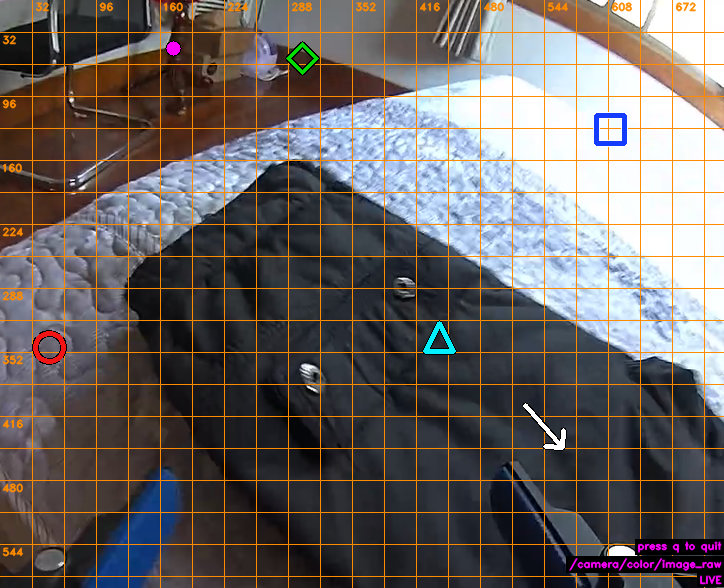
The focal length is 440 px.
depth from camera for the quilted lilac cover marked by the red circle 197 millimeters
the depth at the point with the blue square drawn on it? 1566 millimeters
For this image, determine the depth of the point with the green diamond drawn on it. 1826 millimeters
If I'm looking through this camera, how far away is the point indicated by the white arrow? 202 millimeters
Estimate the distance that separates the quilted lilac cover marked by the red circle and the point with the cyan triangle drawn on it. 215 millimeters
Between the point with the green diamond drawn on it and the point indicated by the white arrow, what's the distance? 2045 millimeters
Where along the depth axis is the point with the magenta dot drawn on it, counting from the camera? 1304 millimeters
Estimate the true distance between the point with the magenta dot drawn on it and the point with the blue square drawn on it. 1747 millimeters
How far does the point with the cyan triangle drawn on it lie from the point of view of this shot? 225 millimeters
